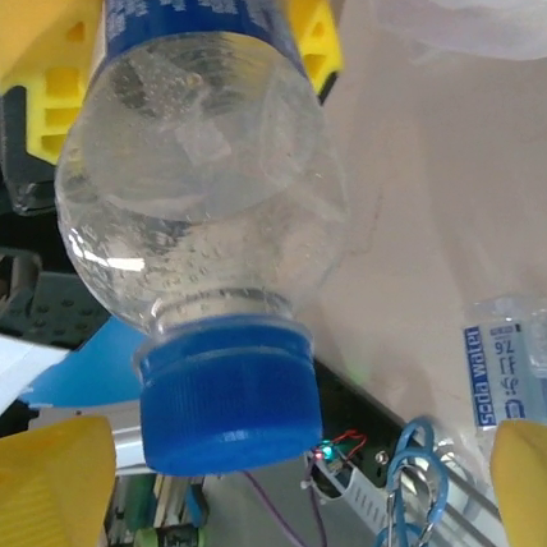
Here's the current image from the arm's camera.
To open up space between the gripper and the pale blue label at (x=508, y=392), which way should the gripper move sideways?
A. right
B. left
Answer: B. left
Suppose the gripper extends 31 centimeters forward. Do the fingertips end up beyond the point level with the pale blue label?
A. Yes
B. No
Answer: A. Yes
